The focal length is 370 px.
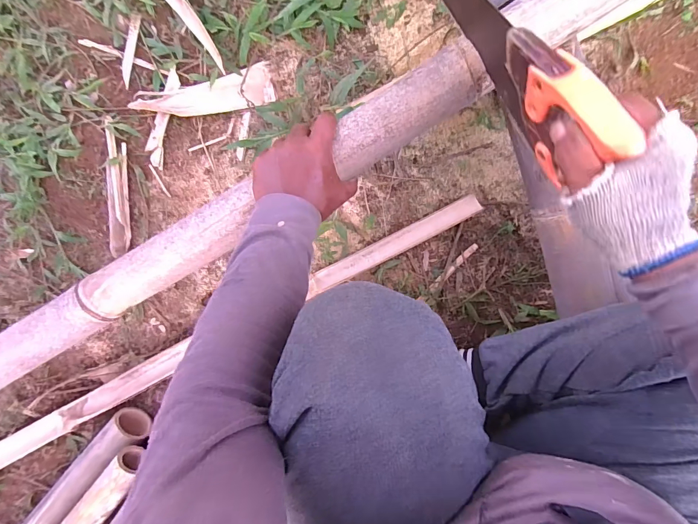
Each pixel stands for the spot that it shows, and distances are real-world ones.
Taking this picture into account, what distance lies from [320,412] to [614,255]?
251 mm

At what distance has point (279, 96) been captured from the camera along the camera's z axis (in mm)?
604

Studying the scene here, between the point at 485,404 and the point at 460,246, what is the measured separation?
0.784 ft

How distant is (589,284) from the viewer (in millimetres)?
461

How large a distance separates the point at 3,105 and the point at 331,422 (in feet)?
2.579

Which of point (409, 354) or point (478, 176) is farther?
point (478, 176)

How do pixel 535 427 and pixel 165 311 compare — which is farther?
pixel 165 311

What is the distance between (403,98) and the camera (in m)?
0.412

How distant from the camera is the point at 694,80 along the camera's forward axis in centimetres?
55.6

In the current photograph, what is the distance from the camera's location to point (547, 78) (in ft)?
0.949

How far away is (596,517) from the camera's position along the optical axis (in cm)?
24.0

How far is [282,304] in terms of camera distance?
32.6 centimetres

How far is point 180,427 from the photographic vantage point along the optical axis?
0.228 m

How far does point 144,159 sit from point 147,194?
5.6 centimetres

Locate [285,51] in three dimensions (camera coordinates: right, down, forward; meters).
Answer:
(-0.104, -0.344, 0.609)

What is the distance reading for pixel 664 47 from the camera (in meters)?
0.556

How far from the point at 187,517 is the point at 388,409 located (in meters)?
0.111

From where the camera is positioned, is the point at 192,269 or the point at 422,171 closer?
the point at 192,269

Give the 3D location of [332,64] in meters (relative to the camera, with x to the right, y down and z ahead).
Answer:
(-0.026, -0.315, 0.598)

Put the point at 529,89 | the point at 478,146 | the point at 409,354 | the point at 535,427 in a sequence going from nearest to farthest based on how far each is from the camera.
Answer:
the point at 409,354
the point at 529,89
the point at 535,427
the point at 478,146

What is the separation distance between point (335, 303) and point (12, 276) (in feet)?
2.241

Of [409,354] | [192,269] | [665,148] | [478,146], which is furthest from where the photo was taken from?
[478,146]

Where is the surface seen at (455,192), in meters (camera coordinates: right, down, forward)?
(0.168, -0.109, 0.590)
